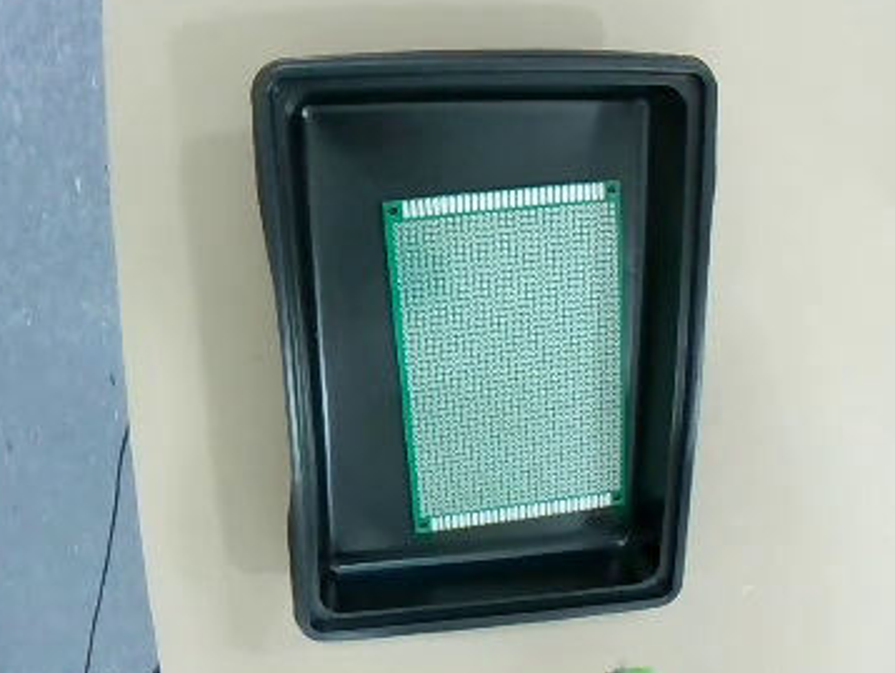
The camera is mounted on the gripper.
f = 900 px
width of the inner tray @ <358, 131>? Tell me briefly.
5.2 inches wide.
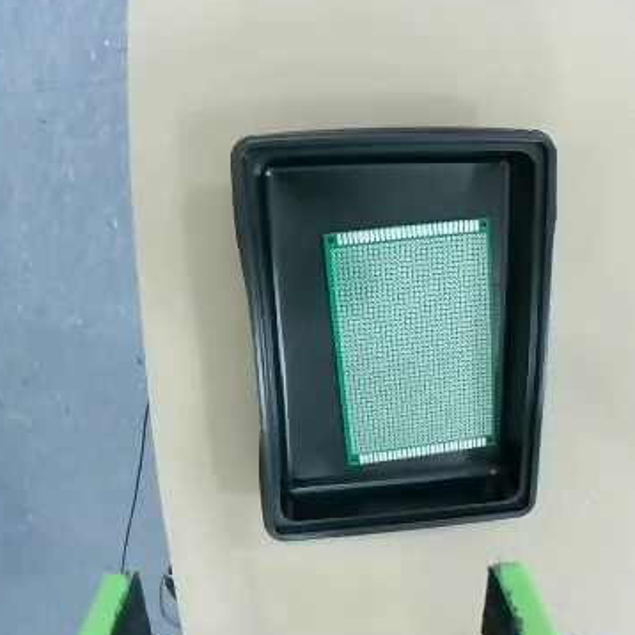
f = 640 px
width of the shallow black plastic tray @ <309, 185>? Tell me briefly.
5.2 inches wide.
